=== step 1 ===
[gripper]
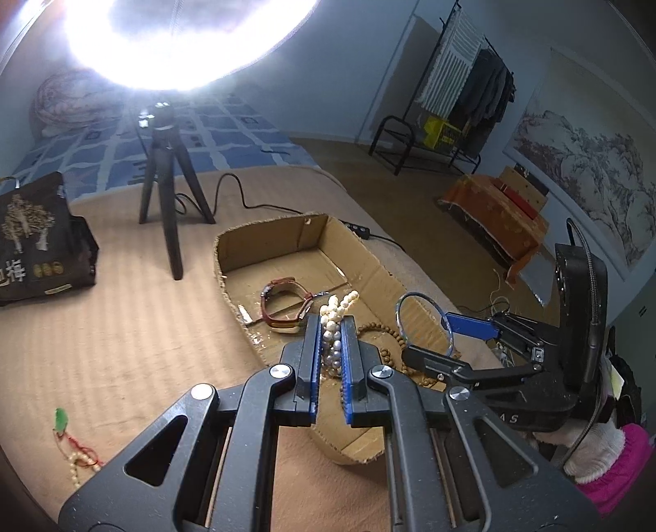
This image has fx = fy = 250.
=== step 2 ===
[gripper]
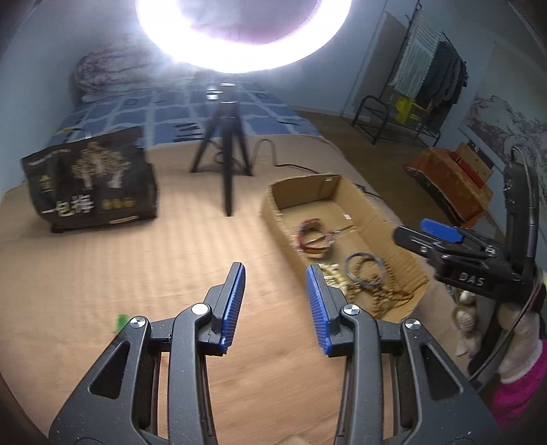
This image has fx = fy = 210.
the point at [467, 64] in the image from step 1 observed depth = 1.32 m
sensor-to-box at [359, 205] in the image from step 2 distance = 0.36 m
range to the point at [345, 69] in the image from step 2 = 1.51 m
